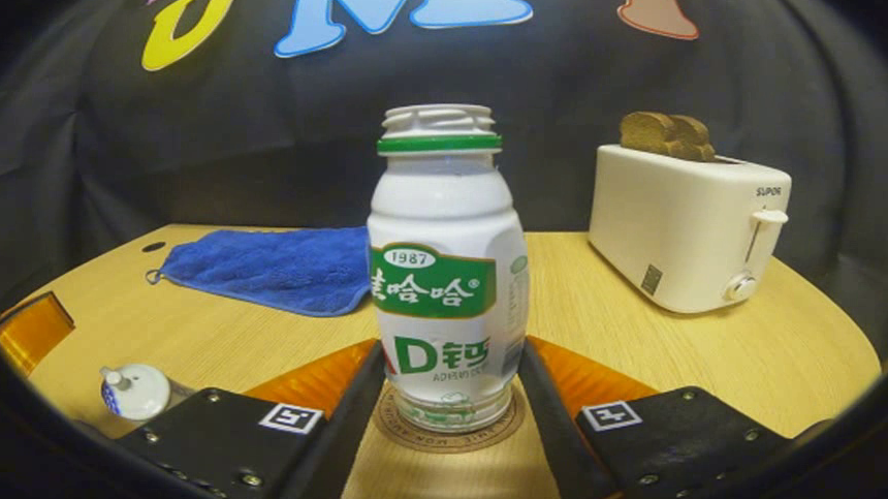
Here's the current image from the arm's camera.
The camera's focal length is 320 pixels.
Which one's further back, the blue towel or the round coaster?
(1) the blue towel
(2) the round coaster
1
I'm wondering whether the white bottle located at (449,260) is less wide than 100 mm.
(1) No
(2) Yes
2
checking depth order, the white bottle located at (449,260) or the white toaster nearer the camera?
(1) the white toaster
(2) the white bottle
2
